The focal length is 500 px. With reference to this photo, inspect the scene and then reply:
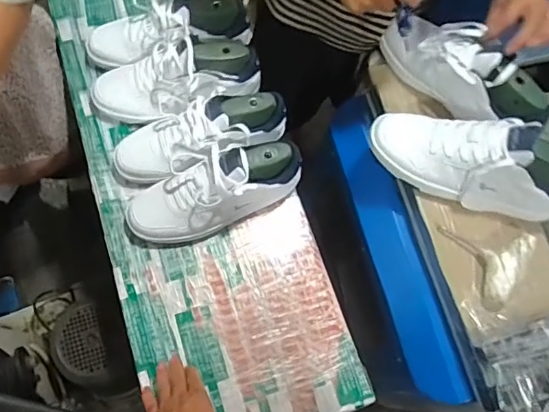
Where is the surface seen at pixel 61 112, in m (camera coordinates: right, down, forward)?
(-0.388, -0.171, 0.868)

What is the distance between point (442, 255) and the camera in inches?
29.57

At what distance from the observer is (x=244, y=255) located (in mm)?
780

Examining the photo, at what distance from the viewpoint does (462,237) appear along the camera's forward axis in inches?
29.74

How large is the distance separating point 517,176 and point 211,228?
42.1 cm

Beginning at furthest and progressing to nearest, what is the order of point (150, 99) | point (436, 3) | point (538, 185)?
1. point (436, 3)
2. point (150, 99)
3. point (538, 185)

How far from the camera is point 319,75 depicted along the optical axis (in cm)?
114.9

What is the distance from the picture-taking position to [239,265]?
0.776 m

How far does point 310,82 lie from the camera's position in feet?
3.843

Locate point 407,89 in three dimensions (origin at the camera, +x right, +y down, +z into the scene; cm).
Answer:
(20.5, -18.2, 80.6)

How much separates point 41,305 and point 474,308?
90.8cm

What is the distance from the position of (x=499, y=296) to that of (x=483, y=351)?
0.074 meters

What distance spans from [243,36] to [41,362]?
0.761 metres

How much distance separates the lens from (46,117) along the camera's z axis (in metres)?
0.825

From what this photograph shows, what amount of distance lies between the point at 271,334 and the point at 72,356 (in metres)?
0.416

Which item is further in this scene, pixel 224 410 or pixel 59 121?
pixel 59 121

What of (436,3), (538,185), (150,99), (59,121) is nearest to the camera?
(538,185)

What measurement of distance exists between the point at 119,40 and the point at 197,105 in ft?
0.671

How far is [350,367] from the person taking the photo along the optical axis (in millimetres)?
749

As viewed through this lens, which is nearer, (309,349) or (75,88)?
(309,349)

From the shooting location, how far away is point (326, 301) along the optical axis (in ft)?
2.547

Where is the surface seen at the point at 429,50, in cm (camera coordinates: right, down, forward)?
(22.5, -22.9, 76.3)

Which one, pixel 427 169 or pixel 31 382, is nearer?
pixel 427 169
